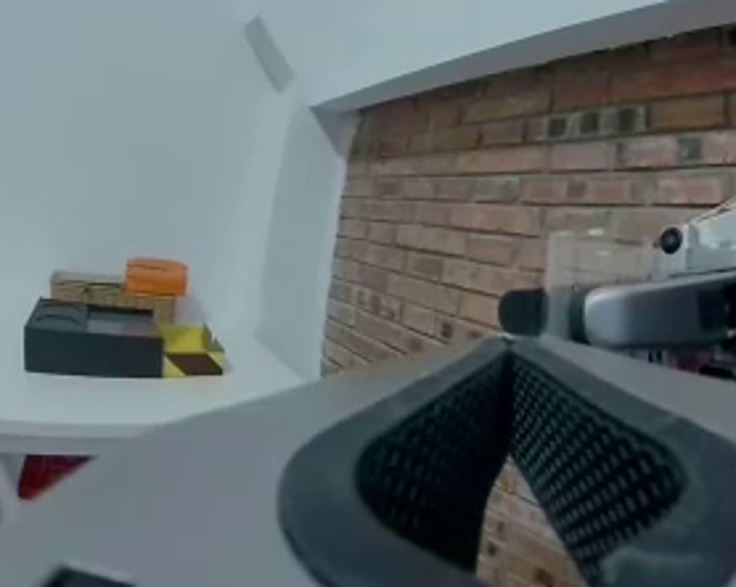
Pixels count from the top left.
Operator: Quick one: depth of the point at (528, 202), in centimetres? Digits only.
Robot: 64.7
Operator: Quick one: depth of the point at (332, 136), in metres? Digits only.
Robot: 1.144
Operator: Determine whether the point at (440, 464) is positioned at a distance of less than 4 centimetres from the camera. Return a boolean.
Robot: False
